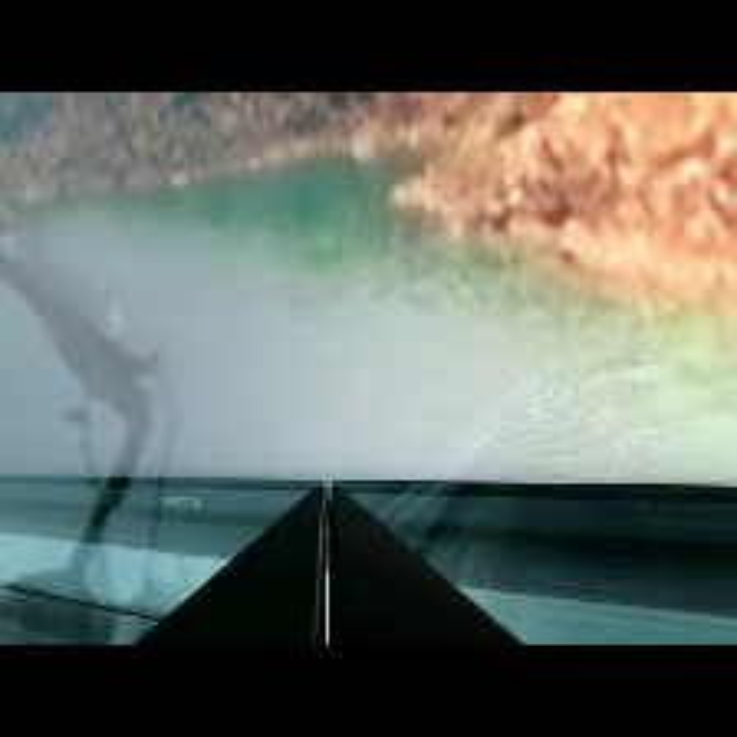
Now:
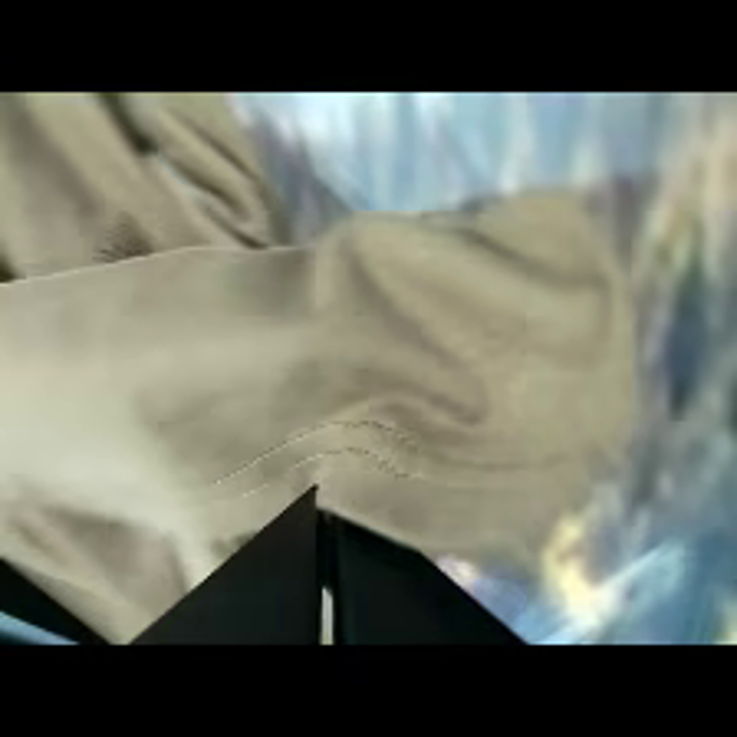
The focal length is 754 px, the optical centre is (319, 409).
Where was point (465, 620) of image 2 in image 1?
on the gripper
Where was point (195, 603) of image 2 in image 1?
on the gripper
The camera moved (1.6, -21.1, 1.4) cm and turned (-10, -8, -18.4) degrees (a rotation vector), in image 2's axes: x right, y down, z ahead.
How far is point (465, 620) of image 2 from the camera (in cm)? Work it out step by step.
Match in image 1: it moves with the camera, so can't triangulate
Depth ≈ 13.2 cm
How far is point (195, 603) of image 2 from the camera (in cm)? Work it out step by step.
Match in image 1: it moves with the camera, so can't triangulate
Depth ≈ 13.2 cm
